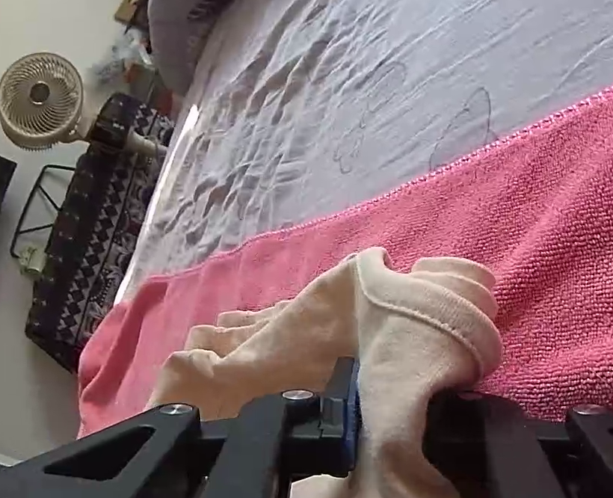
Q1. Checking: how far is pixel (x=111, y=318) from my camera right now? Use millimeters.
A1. Estimated at 641 millimeters.

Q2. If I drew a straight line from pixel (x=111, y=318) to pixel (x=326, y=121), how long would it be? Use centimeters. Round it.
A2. My estimate is 44 centimeters.

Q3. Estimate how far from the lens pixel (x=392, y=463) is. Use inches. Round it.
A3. Pixel (x=392, y=463) sits about 4 inches away.

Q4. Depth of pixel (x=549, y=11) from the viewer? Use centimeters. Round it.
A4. It's roughly 17 centimeters from the lens.

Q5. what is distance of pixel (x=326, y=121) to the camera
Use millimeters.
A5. 306 millimeters or so.

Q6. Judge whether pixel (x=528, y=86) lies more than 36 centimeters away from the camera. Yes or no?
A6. no

